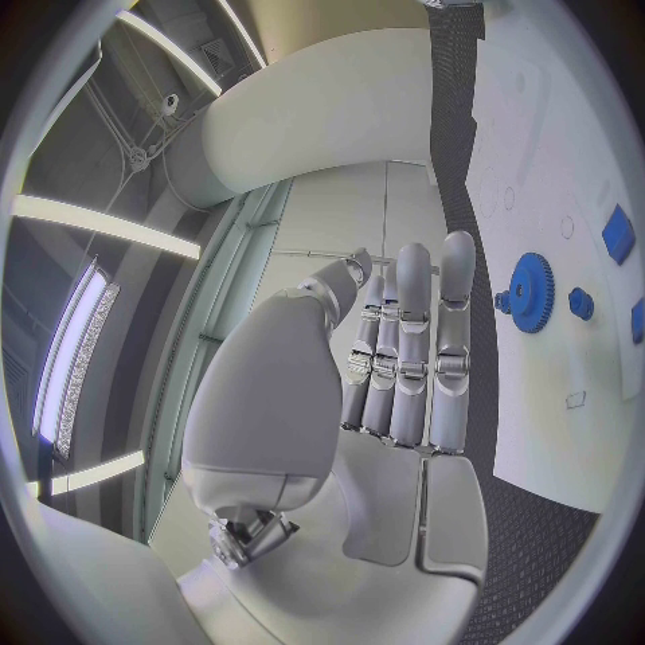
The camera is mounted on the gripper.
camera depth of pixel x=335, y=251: 110 cm
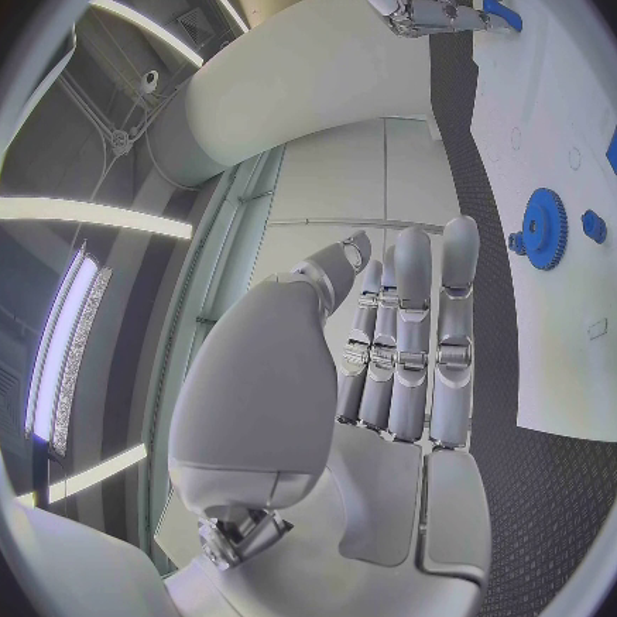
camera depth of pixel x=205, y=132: 108 cm
